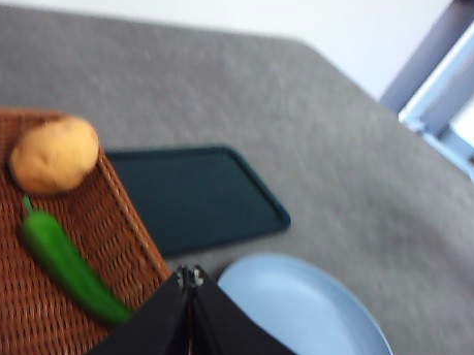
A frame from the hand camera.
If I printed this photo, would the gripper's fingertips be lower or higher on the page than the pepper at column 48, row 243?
lower

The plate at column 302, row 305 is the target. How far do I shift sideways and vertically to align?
right by 12.1 centimeters and down by 22.8 centimeters

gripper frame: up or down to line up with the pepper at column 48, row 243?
down

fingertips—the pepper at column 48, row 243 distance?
approx. 28.9 centimeters

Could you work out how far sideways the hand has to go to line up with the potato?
left by 11.9 centimeters

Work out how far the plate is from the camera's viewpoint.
approx. 51.0 centimeters

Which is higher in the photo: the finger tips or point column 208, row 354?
the finger tips

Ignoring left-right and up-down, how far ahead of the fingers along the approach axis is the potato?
approx. 29.4 centimeters

